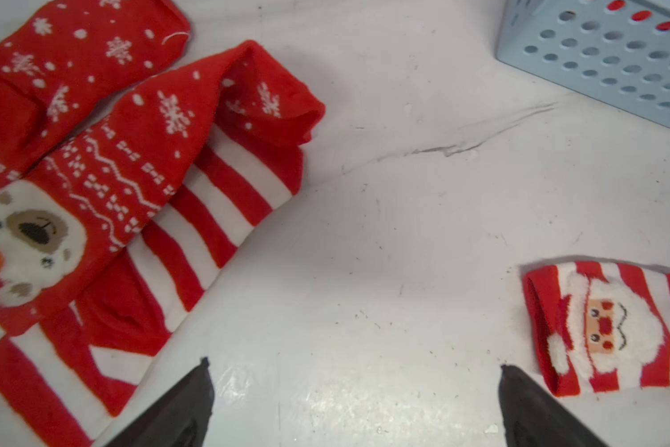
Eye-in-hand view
**How far ahead of your fingertips is the red snowflake sock at [50, 229], counting only the way the gripper faces?**
approx. 9.1 cm

**End effector frame, image vertical: up or down toward the blue basket at [593, 31]?**
up

**Tell me whether the jaws would still fall short of the blue basket at [593, 31] once pushed 6.9 cm along their axis. (yes/no)**
yes

**Before grasping the red snowflake sock at [50, 229], should you move the gripper right? (yes/no)**
no

**do i go right to grab the blue basket at [593, 31]? (yes/no)**
yes

